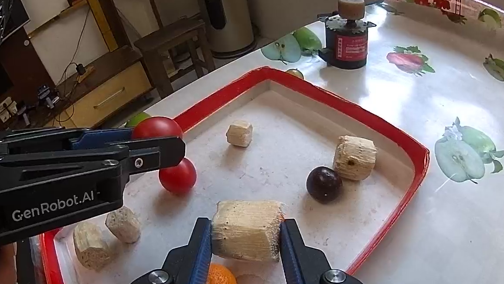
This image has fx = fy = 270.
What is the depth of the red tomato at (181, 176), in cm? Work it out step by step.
Real span ≈ 3.1 cm
Opposite edges: (163, 186), (195, 170)
Span in pixels = √((195 − 163)² + (186 − 170)²) = 36 px
Distance = focal length × real span ÷ span in pixels = 270 × 3.1 ÷ 36 = 23.2 cm
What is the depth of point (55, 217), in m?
0.073
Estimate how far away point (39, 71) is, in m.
1.433
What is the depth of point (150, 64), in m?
1.469
